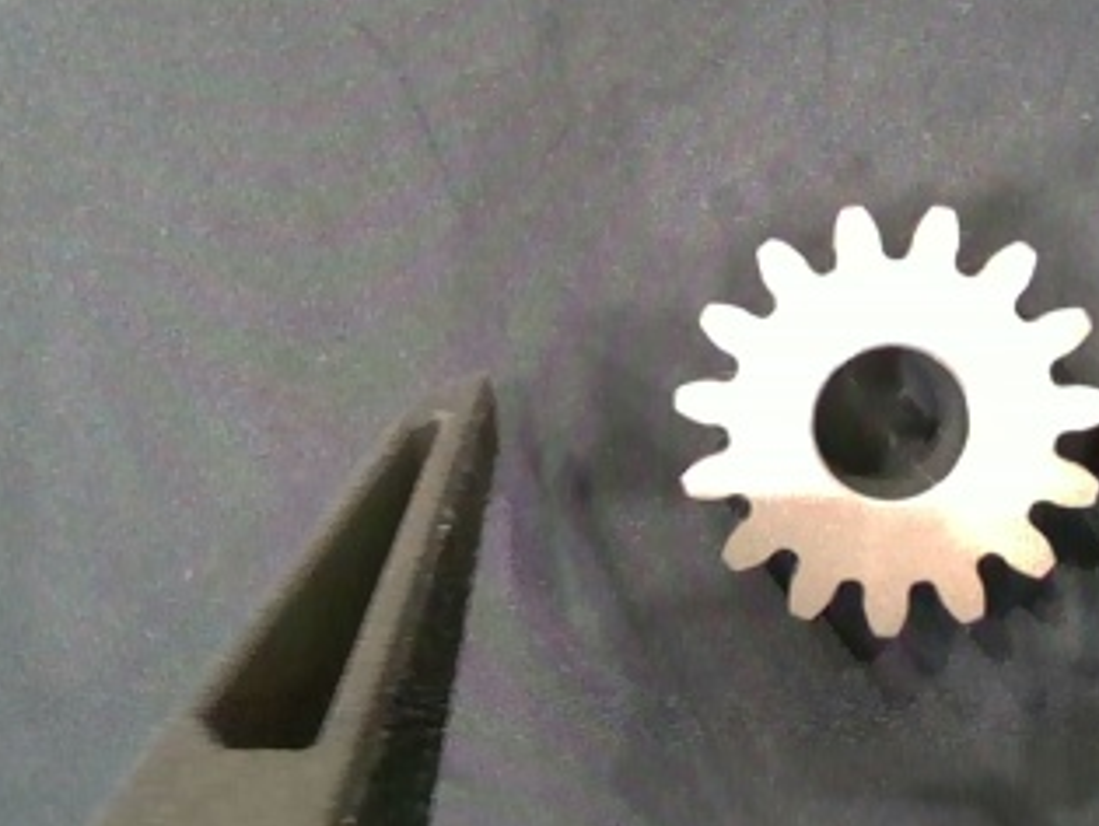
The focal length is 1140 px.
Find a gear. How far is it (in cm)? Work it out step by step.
Location: (887, 302)
Edges: (894, 260), (894, 631)
Span in pixels = 631 - 260 = 371 px
Physical span ≈ 3.7 cm
Distance from the camera = focal length × physical span / span in pixels = 1140 × 3.7 / 371 = 11.4 cm
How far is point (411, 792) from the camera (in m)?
0.09
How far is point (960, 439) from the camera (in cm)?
12.1
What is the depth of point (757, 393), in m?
0.11
